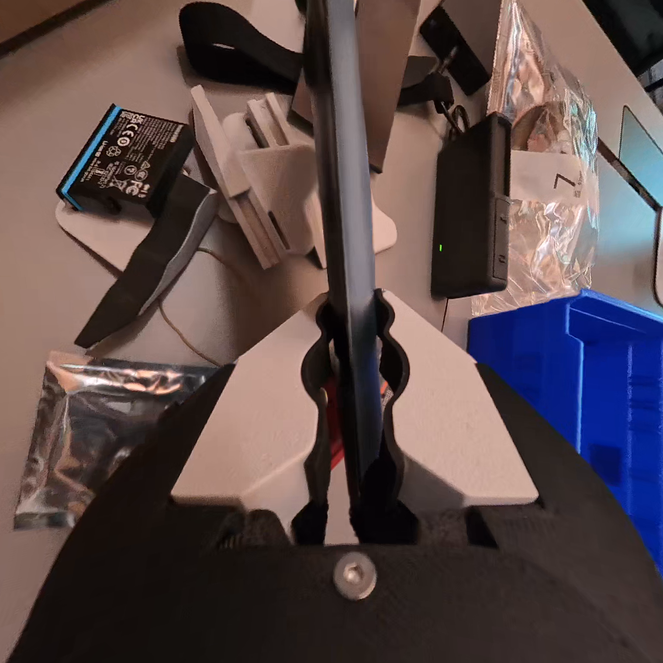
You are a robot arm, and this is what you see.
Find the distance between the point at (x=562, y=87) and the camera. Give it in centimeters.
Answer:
Depth: 29.2 cm.
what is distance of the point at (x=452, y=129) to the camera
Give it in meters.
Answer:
Somewhere near 0.296 m.
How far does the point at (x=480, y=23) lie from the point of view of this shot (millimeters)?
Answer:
Somewhere near 288 mm.
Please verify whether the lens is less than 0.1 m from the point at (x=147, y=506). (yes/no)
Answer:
Yes
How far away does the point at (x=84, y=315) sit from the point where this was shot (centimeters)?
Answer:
18.3 cm.
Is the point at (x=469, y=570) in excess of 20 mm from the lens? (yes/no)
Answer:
Yes
